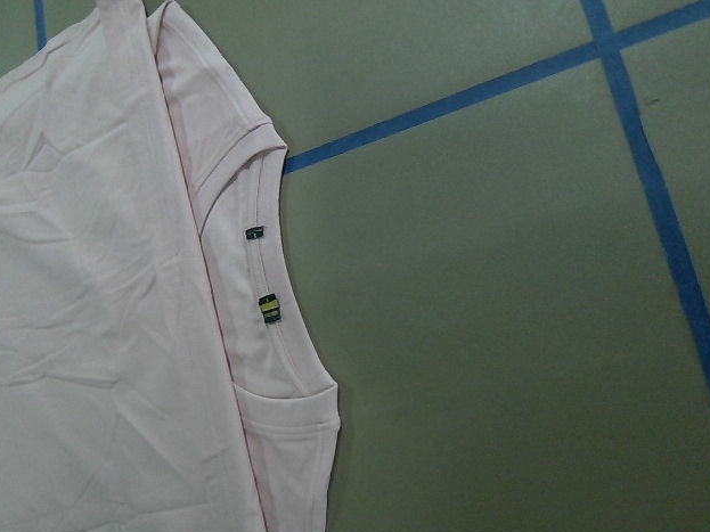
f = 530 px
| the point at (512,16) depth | 296 mm |
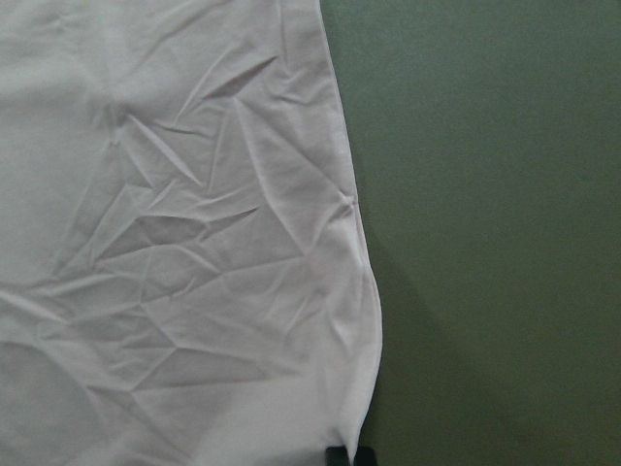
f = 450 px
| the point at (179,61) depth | 228 mm |
